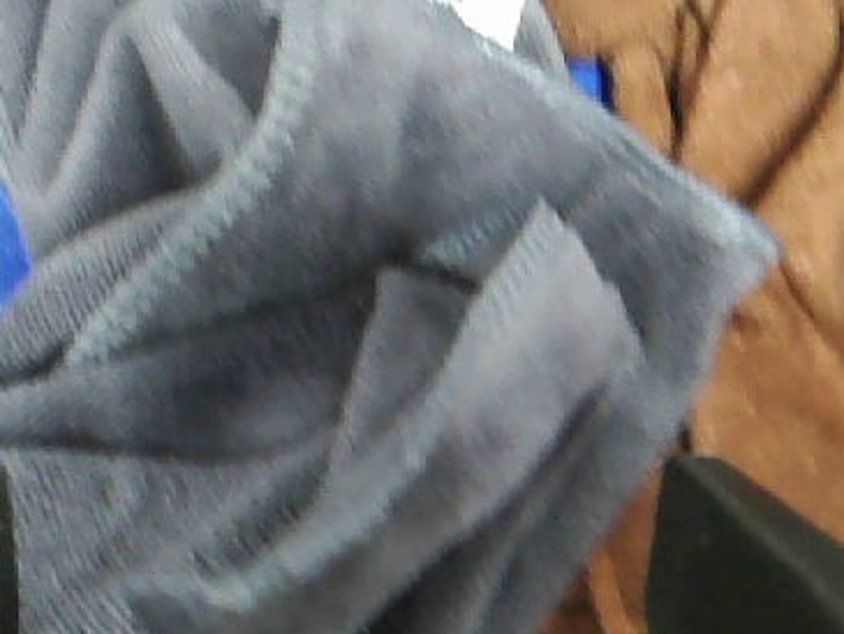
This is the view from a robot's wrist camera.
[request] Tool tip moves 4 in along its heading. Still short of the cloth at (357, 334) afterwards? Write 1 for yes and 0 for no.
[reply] 0
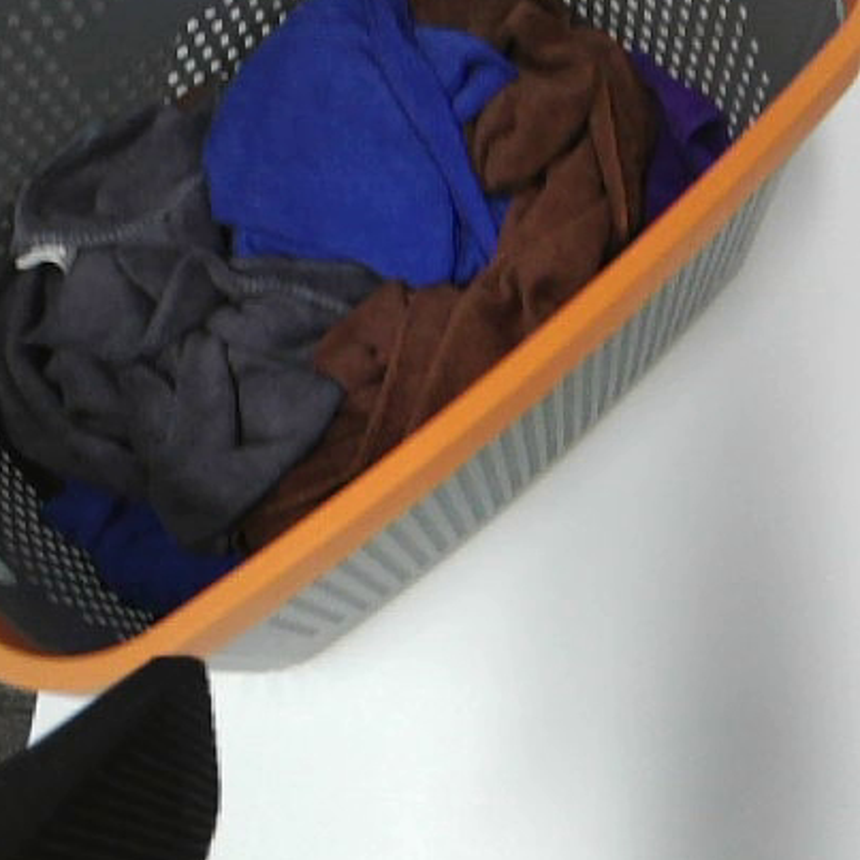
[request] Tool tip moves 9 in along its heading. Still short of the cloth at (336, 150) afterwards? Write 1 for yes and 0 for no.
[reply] 1
